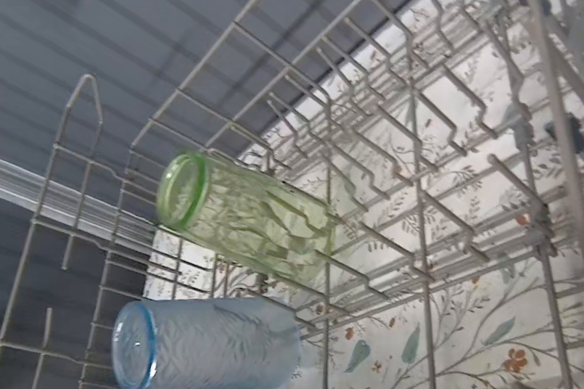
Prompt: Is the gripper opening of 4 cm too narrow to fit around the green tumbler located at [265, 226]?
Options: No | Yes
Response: Yes

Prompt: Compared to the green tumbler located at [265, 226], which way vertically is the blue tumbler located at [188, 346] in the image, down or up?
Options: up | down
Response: down

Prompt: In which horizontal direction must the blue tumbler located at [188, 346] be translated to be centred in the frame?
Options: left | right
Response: right

